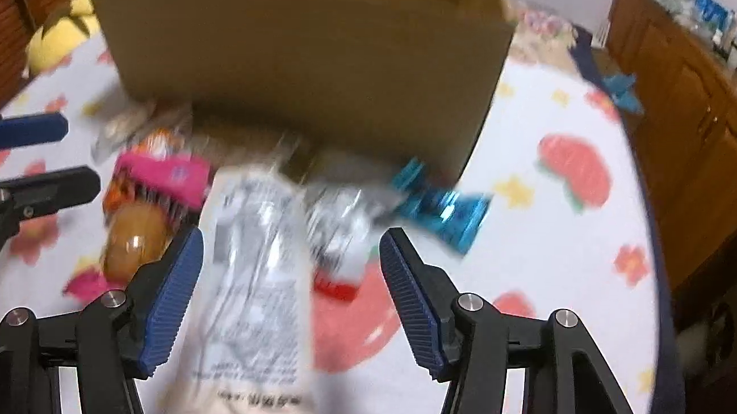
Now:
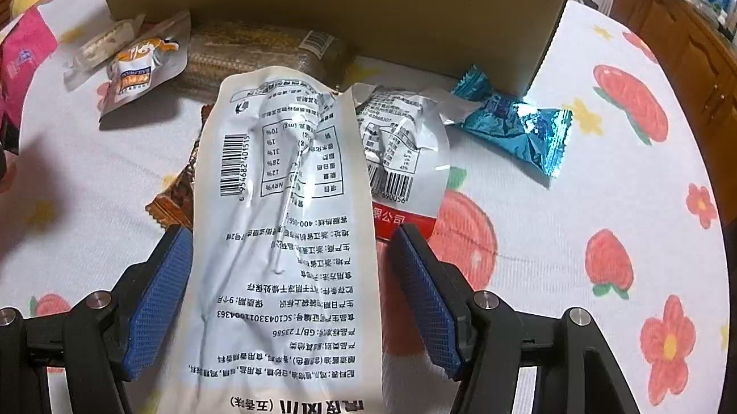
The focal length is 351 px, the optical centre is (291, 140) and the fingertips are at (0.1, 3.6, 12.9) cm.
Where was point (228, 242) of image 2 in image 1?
[218, 294]
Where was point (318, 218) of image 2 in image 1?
[277, 280]
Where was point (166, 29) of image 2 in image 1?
[173, 120]
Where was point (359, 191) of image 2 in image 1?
[304, 265]
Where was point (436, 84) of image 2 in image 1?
[381, 174]
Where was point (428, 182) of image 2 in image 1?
[355, 260]
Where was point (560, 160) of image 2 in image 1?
[474, 239]
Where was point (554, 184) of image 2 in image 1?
[467, 258]
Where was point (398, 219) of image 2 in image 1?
[332, 284]
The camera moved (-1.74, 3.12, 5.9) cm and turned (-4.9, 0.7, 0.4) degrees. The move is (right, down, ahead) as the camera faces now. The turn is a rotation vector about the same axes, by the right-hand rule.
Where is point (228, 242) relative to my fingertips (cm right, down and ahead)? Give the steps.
Match in image 1: (218, 294)
Lens distortion: too large to triangulate
Estimated depth: about 10.8 cm
Right of the camera: about -2.0 cm
Down from the camera: about 3.3 cm
From the fingertips = (right, down, depth) - fingertips = (-2.0, 3.3, 10.8) - (0.1, 3.6, 12.9) = (-2.1, -0.3, -2.1) cm
Is that point where the fingertips would close? maybe
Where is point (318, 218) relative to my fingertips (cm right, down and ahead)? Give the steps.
Match in image 1: (277, 280)
Lens distortion: small
Corrected for the turn = (277, 280) rotated by (4.9, -0.7, -0.4) degrees = (274, 246)
Shift in x = 274 - 318 = -44 px
Pixels from centre = 274 - 291 = -17 px
Depth = (focal length * move right - pixels from centre * move ahead) / shift = (351 * (-1.74) - (-17) * 5.9) / (-44) = (-610.74 - (-100.3)) / (-44) = -510.44 / (-44) = 11.6 cm
Right of the camera = (x - centre x) * depth / focal length = (318 - 291) * 11.6 / 351 = 0.9 cm
Down from the camera = (y - centre y) * depth / focal length = (218 - 140) * 11.6 / 351 = 2.6 cm
From the fingertips = (right, down, depth) - fingertips = (0.9, 2.6, 11.6) - (0.1, 3.6, 12.9) = (0.8, -1.0, -1.3) cm
Is that point where the fingertips would close? maybe
